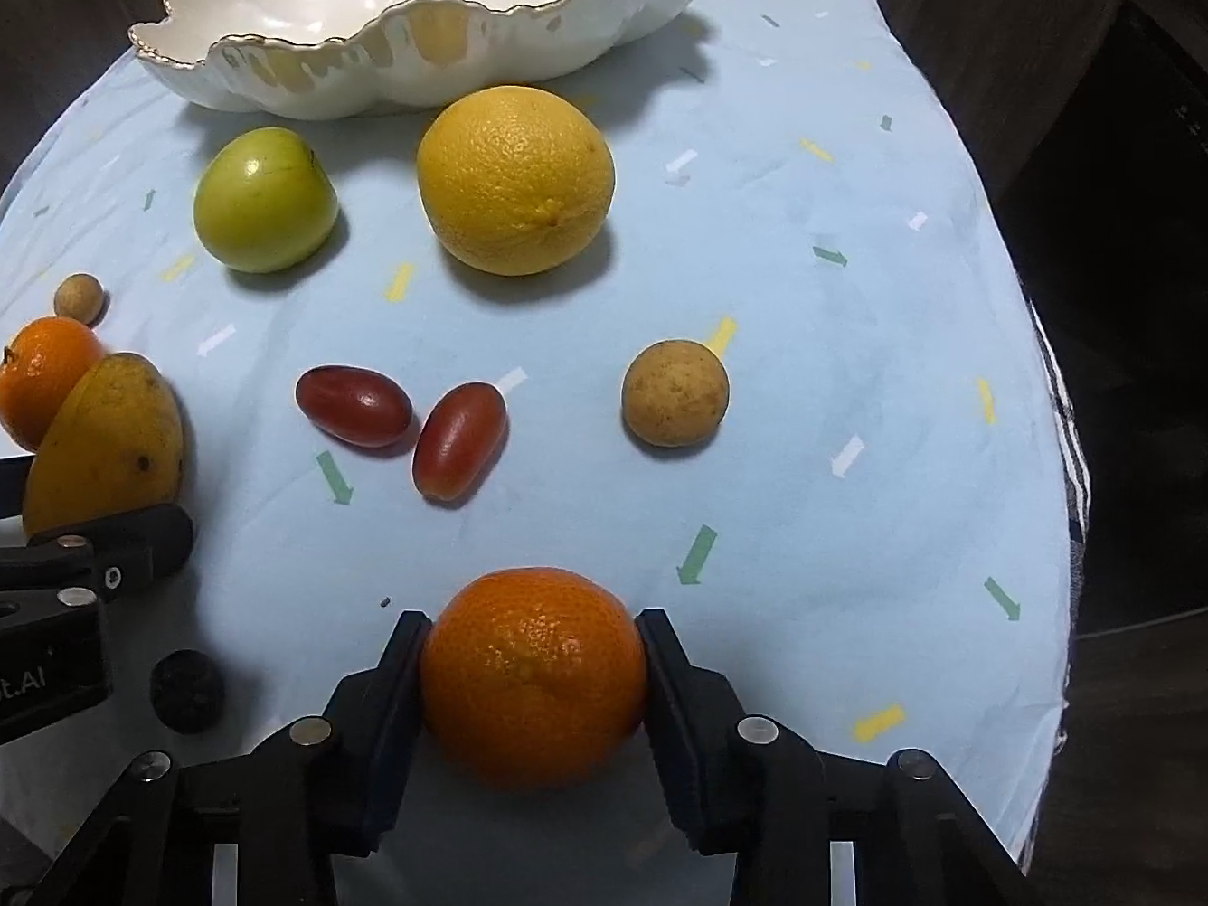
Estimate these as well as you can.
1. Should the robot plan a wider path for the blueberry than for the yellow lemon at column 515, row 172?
no
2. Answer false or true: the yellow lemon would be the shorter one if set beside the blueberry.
false
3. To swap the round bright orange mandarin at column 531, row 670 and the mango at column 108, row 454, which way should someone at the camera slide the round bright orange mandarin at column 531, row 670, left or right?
left
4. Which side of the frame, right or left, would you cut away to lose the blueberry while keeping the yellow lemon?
left
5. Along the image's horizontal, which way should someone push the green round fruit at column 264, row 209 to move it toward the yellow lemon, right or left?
right
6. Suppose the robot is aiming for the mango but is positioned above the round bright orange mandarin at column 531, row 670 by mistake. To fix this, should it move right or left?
left
